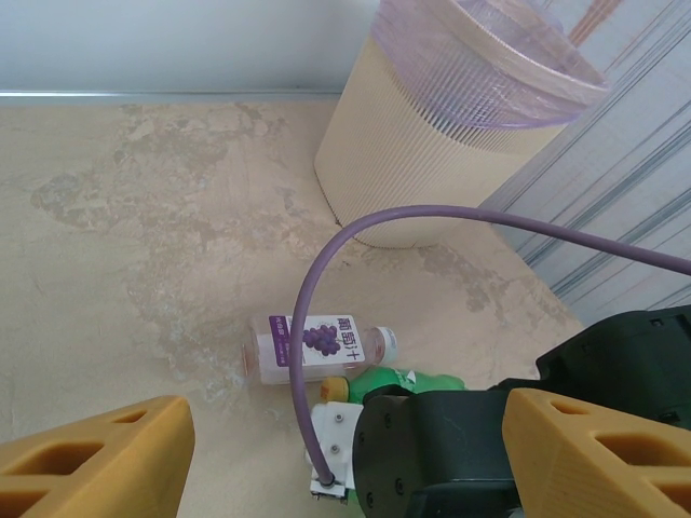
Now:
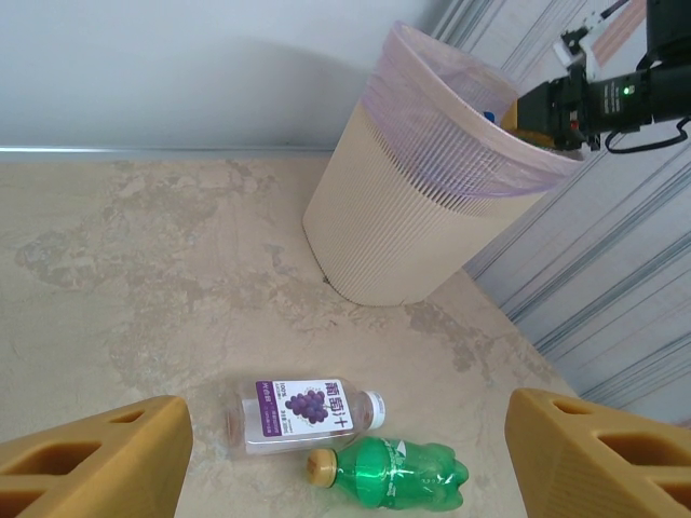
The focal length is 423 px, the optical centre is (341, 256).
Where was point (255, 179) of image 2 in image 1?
[265, 122]
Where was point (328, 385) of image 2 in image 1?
[341, 321]
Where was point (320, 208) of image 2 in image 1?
[331, 149]
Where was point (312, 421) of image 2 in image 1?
[325, 353]
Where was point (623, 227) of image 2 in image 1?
[649, 164]
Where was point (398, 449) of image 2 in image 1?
[409, 377]
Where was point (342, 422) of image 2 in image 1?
[354, 355]
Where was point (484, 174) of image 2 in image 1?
[497, 102]
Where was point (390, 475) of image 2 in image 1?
hidden
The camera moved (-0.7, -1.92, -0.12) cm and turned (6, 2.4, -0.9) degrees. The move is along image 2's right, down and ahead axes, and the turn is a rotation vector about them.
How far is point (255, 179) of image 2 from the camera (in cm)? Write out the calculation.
Match in image 1: (265, 122)
Lens distortion: small
Corrected for the turn = (265, 122) rotated by (-6, -2.4, 0.9) degrees = (251, 167)
Parallax in y = 167 - 179 = -12 px
Pixels from centre = 167 - 256 = -89 px
Depth = (focal length * move down - pixels from centre * move ahead) / parallax = (423 * (-1.92) - (-89) * (-0.12)) / (-12) = (-812.16 - 10.68) / (-12) = -822.84 / (-12) = 68.6 cm
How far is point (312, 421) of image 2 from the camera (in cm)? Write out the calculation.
Match in image 1: (325, 353)
Lens distortion: small
Corrected for the turn = (325, 353) rotated by (-6, -2.4, 0.9) degrees = (305, 401)
Parallax in y = 401 - 421 = -20 px
Pixels from centre = 401 - 256 = 145 px
Depth = (focal length * move down - pixels from centre * move ahead) / parallax = (423 * (-1.92) - 145 * (-0.12)) / (-20) = (-812.16 - (-17.4)) / (-20) = -794.76 / (-20) = 39.7 cm
